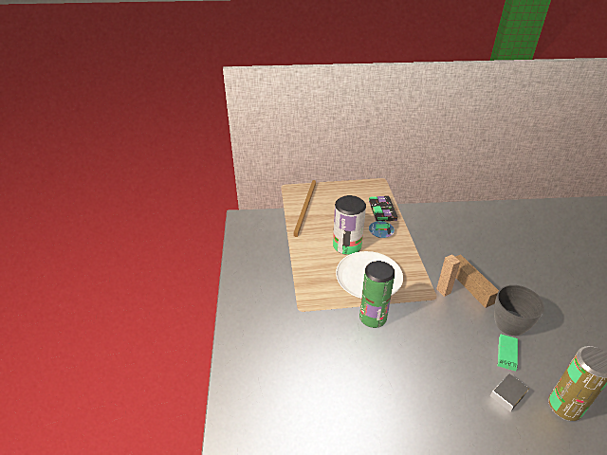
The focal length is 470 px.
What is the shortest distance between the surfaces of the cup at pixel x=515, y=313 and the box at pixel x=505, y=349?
0.9 cm
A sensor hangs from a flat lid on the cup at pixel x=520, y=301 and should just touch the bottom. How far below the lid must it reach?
6.0 cm
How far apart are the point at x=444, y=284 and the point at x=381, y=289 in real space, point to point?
18.8 cm
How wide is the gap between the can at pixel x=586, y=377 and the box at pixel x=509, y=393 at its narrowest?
3.3 cm
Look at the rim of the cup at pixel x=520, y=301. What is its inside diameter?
7.7 cm
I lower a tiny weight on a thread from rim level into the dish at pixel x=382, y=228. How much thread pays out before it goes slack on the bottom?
0.9 cm
